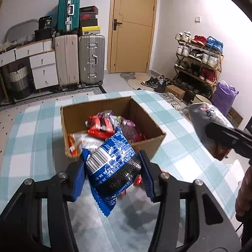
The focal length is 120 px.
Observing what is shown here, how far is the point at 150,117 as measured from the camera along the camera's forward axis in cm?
32.6

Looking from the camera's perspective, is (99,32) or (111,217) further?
(99,32)

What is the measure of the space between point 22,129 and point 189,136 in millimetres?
709

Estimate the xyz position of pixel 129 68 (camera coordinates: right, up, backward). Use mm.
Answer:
(105, 1338, -2546)

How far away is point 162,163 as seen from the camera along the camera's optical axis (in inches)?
13.63

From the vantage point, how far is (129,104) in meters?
0.410

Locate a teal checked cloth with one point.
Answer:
(25, 135)

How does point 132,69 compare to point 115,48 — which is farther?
point 132,69

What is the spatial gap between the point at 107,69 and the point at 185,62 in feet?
5.239

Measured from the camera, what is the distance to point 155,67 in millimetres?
2649

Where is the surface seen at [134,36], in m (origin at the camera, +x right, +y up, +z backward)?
(0.228, 1.905, -2.032)

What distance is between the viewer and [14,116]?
3.584 ft

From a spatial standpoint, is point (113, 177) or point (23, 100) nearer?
point (113, 177)

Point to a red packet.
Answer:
(138, 181)

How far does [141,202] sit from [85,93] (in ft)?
5.527

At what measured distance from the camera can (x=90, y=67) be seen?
164.5cm

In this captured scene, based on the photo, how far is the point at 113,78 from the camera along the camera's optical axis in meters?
2.219

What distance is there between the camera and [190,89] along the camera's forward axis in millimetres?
1640

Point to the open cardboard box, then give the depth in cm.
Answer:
(156, 139), 27.1 cm

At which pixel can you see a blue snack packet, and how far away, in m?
[114,168], 0.096 m

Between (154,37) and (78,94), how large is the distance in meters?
2.230

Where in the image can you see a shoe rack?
(199, 63)
